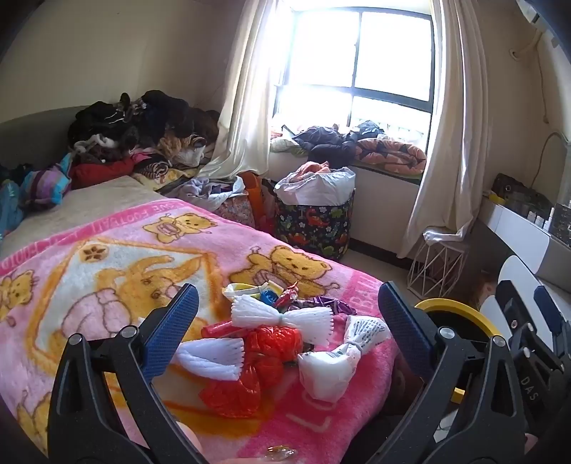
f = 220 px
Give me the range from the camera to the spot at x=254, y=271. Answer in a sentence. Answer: The image puts the spot at x=254, y=271 at a depth of 0.45 meters.
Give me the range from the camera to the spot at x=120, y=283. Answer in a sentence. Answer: The image puts the spot at x=120, y=283 at a depth of 0.34 meters.
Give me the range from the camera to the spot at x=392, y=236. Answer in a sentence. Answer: The image puts the spot at x=392, y=236 at a depth of 1.51 meters.
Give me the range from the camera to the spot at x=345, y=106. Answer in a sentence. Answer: The image puts the spot at x=345, y=106 at a depth of 2.07 meters.
